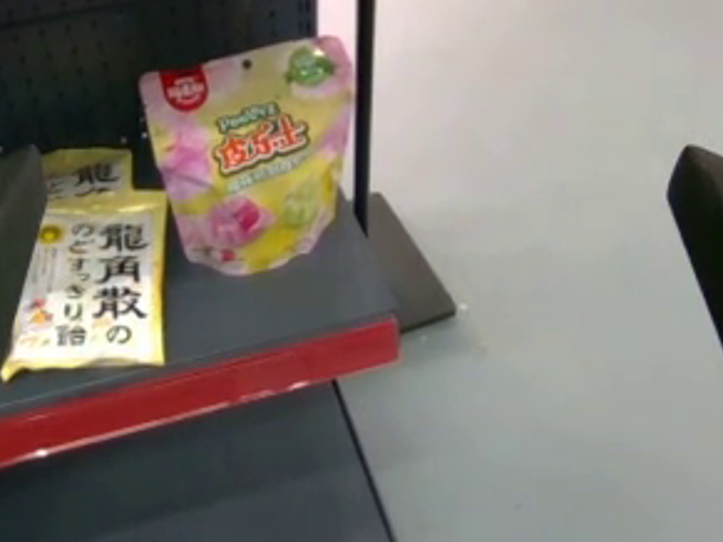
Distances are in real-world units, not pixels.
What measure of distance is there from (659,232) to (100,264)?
3.983 ft

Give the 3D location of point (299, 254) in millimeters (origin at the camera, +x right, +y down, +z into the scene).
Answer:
(-58, -15, 772)

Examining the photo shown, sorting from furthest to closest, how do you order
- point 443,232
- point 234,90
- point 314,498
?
1. point 443,232
2. point 314,498
3. point 234,90

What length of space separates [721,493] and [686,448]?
0.077 metres

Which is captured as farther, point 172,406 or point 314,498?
point 314,498

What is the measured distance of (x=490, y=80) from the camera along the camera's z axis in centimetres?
191.6

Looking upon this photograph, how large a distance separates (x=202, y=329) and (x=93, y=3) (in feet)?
1.079

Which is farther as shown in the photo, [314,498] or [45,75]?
[314,498]

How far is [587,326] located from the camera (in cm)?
146.3

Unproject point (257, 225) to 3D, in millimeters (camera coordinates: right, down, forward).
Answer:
(-91, -40, 716)

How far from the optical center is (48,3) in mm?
736

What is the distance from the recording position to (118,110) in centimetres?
83.5

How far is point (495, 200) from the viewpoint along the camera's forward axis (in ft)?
5.495

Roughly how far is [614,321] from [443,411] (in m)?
0.368

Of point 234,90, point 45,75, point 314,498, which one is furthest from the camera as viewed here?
point 314,498

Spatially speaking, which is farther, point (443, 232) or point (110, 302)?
point (443, 232)

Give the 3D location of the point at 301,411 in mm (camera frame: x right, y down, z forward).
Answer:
(-81, 188, 1130)

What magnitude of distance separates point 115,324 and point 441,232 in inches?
38.94

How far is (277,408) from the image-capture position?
1130 mm

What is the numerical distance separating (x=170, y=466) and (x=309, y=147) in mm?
558

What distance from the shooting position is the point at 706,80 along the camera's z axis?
1971 millimetres

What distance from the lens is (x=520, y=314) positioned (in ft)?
4.829

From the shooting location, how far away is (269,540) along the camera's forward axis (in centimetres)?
103.1
